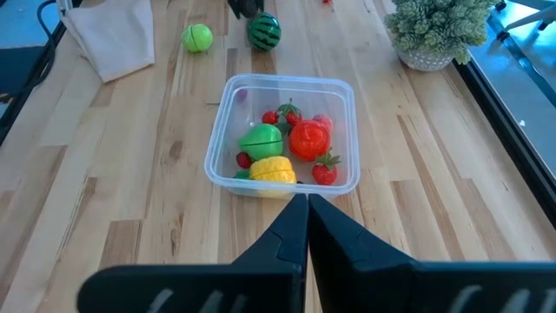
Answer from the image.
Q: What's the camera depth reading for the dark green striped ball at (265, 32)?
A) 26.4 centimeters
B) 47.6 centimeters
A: B
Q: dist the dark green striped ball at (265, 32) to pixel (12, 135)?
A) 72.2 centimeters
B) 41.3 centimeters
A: B
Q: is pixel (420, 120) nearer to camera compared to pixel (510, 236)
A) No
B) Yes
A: A
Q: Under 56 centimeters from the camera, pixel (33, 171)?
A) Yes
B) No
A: A
